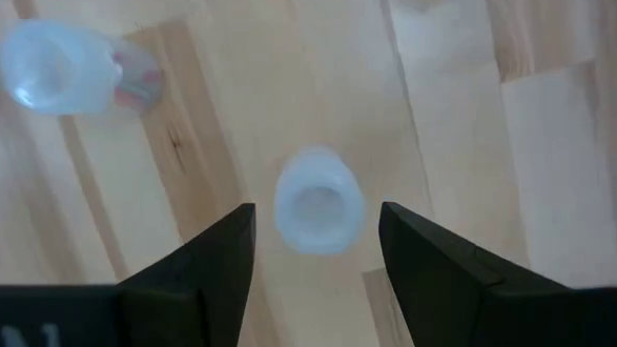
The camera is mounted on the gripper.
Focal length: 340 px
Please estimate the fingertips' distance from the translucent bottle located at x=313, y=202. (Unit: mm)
Roughly 10 millimetres.

